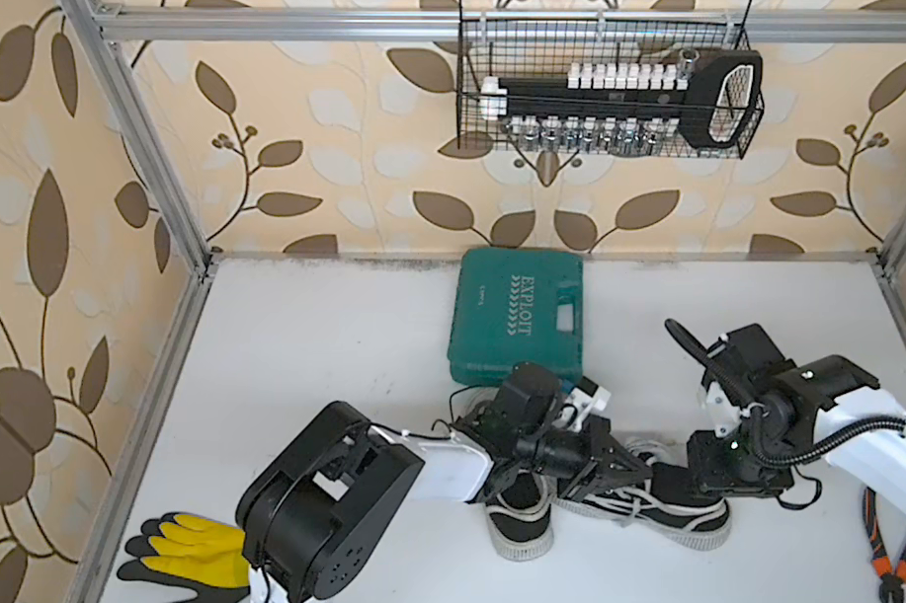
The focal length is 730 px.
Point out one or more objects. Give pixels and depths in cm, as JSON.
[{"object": "green plastic tool case", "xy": [516, 308], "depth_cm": 109.2}]
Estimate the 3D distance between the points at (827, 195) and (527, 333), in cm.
54.8
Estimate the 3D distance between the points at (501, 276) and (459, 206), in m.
0.143
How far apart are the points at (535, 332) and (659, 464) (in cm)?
27.9
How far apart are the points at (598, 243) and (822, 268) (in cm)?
37.5
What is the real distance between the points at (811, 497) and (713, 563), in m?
0.240
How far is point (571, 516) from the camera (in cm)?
93.1
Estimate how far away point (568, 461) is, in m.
0.827
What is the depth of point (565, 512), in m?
0.933
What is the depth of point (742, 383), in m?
0.701
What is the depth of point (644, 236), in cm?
123.4
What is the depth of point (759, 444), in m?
0.693
